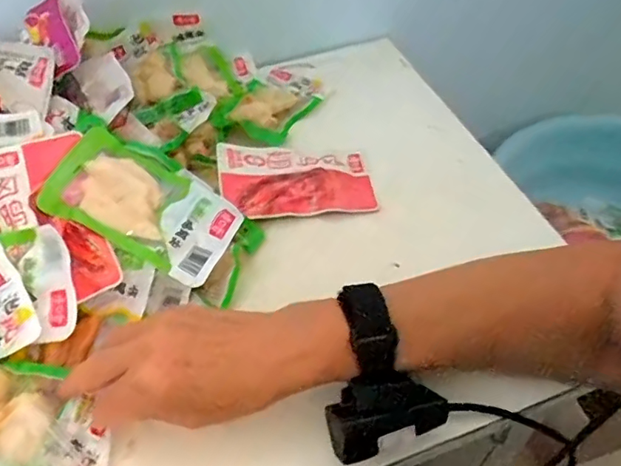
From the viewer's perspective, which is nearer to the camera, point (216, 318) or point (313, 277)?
point (216, 318)

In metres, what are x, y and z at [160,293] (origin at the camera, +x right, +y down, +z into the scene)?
(-0.113, 0.045, 0.395)

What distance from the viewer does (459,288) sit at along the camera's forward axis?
35.7cm

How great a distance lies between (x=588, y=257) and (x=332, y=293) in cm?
20.1

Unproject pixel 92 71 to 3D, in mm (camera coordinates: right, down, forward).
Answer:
(-191, -141, 460)

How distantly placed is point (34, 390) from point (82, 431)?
0.158 feet

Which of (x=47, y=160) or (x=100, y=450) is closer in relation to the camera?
(x=100, y=450)

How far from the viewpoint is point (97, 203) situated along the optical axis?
0.39 meters

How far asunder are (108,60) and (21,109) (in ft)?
0.27

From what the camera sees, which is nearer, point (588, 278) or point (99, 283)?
point (588, 278)

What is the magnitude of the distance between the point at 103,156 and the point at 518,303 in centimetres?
32.6

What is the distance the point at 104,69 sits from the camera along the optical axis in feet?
1.51

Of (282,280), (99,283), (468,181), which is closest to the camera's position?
(99,283)

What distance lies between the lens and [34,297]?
372mm

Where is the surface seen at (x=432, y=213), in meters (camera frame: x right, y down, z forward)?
(0.137, -0.022, 0.591)

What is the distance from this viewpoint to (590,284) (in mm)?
336

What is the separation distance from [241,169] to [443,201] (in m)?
0.23

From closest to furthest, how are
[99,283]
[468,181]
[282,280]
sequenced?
[99,283] < [282,280] < [468,181]

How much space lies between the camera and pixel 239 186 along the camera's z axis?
0.46 m

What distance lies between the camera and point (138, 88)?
0.50m

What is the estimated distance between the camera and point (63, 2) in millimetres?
458

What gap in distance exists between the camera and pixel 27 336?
1.169 feet

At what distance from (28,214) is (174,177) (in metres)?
0.11
